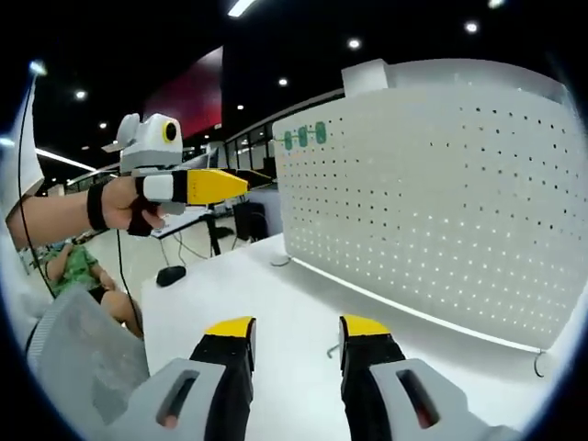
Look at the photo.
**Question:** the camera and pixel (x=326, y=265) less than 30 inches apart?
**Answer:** Yes.

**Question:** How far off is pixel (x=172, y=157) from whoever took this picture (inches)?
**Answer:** 7.4 inches.

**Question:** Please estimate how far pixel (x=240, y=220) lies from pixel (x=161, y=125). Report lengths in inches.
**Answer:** 106.1 inches.

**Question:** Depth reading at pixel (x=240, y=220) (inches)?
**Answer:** 108.7 inches.

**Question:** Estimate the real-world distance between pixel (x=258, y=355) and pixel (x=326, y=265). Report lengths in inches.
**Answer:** 9.9 inches.

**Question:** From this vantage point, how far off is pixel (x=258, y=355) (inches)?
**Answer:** 9.6 inches.

